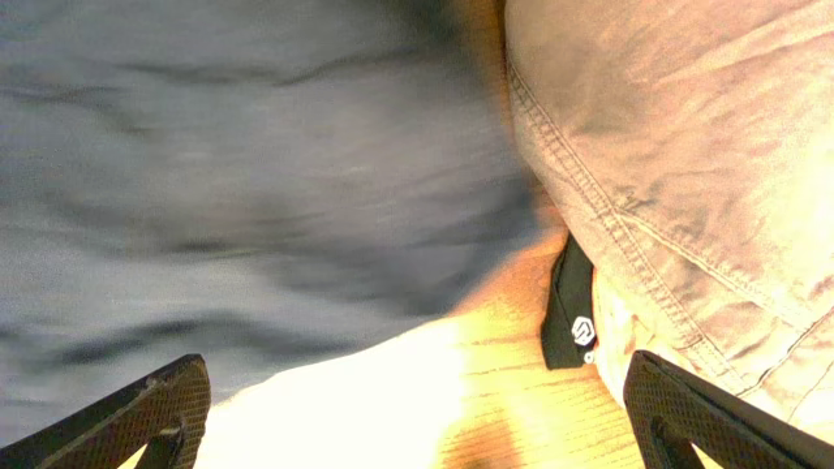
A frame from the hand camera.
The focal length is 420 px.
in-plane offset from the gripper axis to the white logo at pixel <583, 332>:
right by 10.9 centimeters and down by 10.1 centimeters
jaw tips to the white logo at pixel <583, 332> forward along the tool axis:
15.0 centimeters
